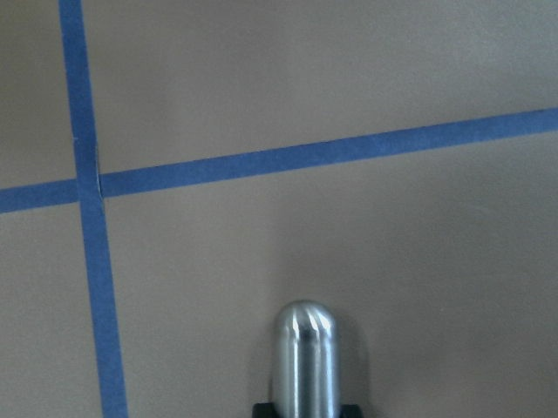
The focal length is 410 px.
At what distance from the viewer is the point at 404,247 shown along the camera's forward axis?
163 millimetres

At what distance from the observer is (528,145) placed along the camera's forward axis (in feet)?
0.544

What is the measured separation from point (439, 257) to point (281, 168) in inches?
2.88

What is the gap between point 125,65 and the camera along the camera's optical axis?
170 millimetres

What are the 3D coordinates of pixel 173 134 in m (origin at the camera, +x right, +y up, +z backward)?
(-0.043, 0.032, -0.167)

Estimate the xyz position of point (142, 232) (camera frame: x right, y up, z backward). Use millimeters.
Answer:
(-55, -9, -164)

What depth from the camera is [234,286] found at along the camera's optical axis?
16.2 cm

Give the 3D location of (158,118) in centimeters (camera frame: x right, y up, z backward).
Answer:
(-5.0, 3.8, -16.8)

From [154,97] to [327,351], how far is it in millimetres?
124

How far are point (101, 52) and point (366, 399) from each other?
0.178 meters

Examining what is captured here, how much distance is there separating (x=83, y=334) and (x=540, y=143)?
7.91 inches

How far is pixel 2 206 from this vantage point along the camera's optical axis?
0.165m

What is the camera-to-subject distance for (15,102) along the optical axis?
0.169 meters

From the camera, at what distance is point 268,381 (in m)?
0.158

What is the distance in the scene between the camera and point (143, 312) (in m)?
0.161

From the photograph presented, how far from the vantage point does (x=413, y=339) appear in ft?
0.524

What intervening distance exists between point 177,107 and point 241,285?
78mm

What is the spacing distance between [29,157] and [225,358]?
11.5 cm
